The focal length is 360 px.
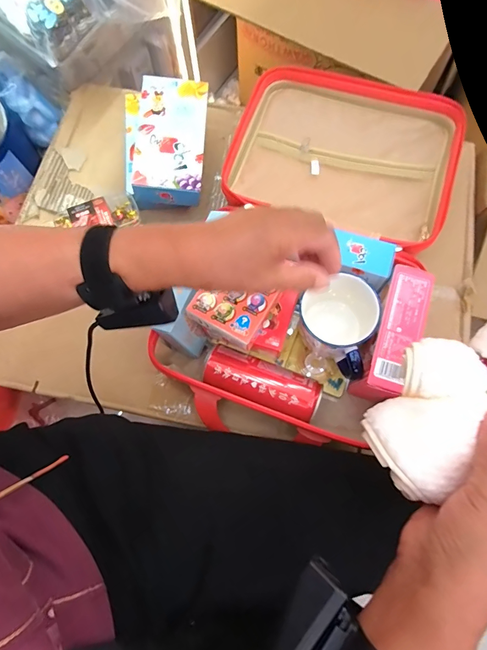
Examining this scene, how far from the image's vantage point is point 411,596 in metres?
0.22

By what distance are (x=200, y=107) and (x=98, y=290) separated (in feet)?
1.28

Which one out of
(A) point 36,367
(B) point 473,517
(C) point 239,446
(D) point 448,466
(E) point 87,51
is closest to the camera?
(B) point 473,517

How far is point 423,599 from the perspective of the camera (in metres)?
0.22

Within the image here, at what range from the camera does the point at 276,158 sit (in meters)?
0.54

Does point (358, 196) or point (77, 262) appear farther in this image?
point (358, 196)

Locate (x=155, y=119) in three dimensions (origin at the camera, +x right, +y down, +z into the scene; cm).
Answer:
(-12.7, -29.9, 52.1)

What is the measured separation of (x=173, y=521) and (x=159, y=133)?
0.50 metres

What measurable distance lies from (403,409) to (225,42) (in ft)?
3.41

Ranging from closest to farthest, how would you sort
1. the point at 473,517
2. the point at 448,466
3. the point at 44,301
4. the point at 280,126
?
the point at 473,517, the point at 448,466, the point at 44,301, the point at 280,126

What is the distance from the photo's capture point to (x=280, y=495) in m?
0.37

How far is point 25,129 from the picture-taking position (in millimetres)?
668

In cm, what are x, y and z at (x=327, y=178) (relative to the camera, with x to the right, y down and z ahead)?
(12.5, -21.7, 53.3)

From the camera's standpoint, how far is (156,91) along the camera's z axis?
0.53 meters

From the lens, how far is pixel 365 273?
420mm

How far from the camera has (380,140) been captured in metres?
0.55

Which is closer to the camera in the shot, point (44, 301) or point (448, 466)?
point (448, 466)

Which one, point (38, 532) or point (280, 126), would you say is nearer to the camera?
point (38, 532)

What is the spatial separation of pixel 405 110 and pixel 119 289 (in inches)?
20.56

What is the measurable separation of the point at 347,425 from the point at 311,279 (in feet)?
0.75

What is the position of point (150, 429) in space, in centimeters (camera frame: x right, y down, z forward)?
(-10.4, 11.7, 40.2)

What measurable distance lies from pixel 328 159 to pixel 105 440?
493 millimetres

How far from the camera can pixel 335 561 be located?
32.1 centimetres
